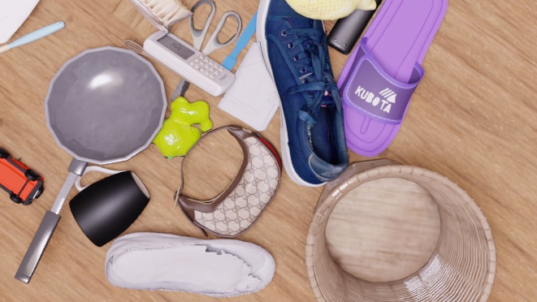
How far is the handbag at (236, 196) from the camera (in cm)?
108.5
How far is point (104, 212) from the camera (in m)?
1.06
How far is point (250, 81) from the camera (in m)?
1.08
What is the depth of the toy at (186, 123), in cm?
110.5
